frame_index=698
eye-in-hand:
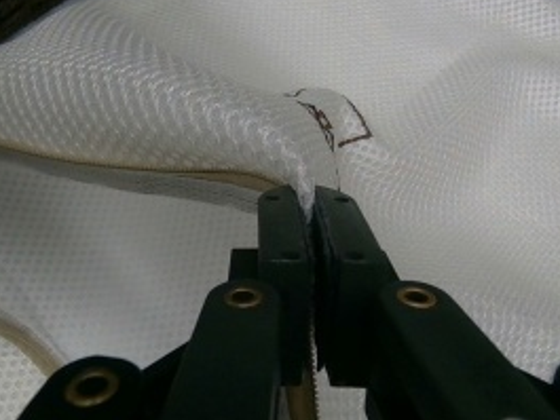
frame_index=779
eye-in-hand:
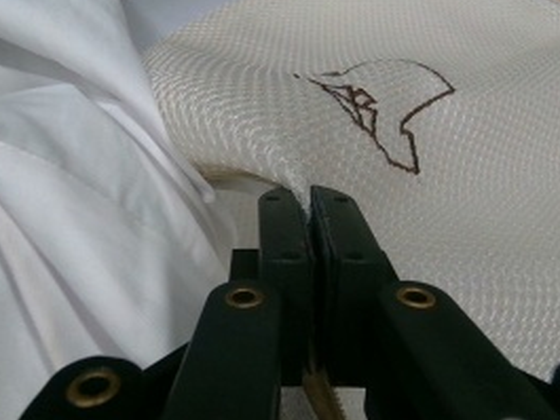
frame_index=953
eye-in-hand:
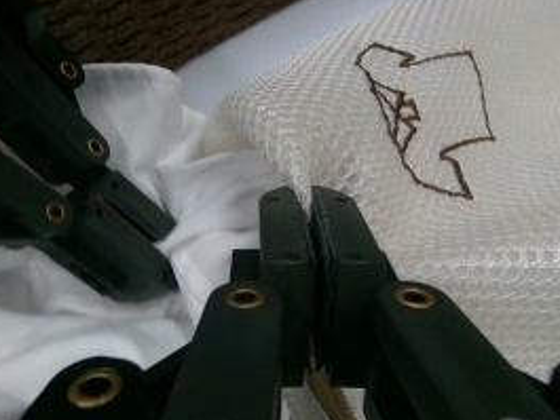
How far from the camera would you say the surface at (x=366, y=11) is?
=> 0.314 meters.
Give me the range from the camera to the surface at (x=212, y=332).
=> Estimated at 0.064 meters.
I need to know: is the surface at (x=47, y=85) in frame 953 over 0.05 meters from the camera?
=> yes
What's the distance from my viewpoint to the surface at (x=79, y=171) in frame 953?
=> Its depth is about 0.139 meters.
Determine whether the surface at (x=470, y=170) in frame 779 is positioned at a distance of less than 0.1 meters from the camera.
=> no
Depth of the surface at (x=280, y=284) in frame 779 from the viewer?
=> I'd estimate 0.082 meters.
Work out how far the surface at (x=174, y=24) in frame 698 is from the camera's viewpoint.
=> 0.247 meters or so.
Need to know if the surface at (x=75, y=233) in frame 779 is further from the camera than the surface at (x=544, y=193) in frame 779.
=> no
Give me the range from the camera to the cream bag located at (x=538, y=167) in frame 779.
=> It's 0.236 meters away.
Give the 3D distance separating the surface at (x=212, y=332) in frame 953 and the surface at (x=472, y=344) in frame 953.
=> Estimated: 0.035 meters.
